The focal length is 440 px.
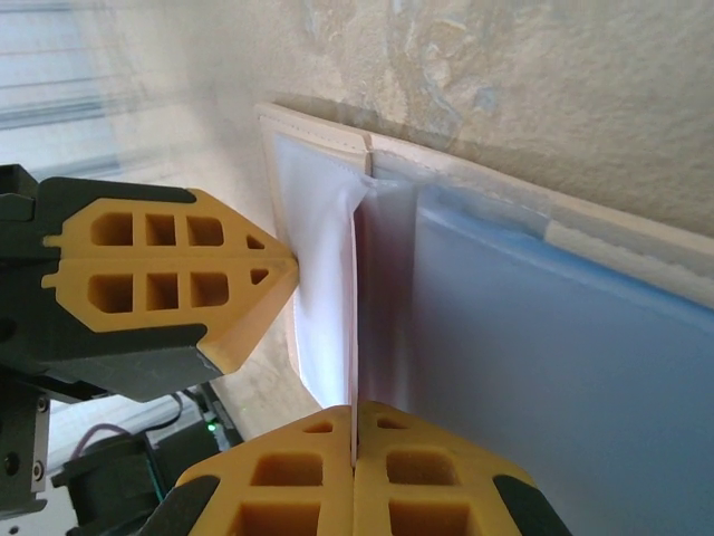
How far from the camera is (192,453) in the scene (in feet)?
1.363

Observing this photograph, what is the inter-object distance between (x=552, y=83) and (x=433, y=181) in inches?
1.14

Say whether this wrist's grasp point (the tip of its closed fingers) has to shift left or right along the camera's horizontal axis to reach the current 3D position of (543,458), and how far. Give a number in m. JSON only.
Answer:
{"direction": "right", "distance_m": 0.034}

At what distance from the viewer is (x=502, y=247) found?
73mm

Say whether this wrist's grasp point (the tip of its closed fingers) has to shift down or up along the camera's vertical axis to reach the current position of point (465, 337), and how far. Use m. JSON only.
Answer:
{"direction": "up", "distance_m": 0.020}

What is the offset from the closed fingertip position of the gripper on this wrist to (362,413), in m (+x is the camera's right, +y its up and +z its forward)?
(0.001, 0.005, -0.008)

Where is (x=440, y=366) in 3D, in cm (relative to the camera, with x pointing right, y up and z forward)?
(1.9, -2.2, 9.7)

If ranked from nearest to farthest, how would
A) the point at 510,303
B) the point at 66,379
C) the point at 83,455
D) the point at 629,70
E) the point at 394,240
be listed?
the point at 629,70, the point at 510,303, the point at 394,240, the point at 66,379, the point at 83,455

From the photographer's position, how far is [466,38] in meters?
0.067

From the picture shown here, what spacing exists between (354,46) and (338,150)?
0.076ft

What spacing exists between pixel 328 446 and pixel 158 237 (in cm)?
8.7

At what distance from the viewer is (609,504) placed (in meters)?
0.072

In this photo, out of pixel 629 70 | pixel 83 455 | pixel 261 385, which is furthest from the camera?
pixel 83 455

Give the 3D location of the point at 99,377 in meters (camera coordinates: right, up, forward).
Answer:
(-0.066, -0.029, 0.113)

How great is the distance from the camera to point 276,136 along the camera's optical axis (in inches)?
5.19

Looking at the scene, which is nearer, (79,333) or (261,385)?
(79,333)

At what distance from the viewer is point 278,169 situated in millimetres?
136

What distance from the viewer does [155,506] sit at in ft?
1.234

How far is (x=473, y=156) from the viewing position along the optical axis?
0.074 m

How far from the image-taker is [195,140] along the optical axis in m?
0.213

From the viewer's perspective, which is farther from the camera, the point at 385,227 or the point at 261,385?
the point at 261,385

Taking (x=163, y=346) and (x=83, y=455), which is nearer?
(x=163, y=346)

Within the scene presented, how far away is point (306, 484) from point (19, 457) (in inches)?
3.50

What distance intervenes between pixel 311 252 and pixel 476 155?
0.067 metres

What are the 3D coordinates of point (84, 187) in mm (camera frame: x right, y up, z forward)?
(-75, 22, 120)

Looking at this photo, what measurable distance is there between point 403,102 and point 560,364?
5.5 cm

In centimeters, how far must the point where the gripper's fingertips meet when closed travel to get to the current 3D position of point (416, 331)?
2.4
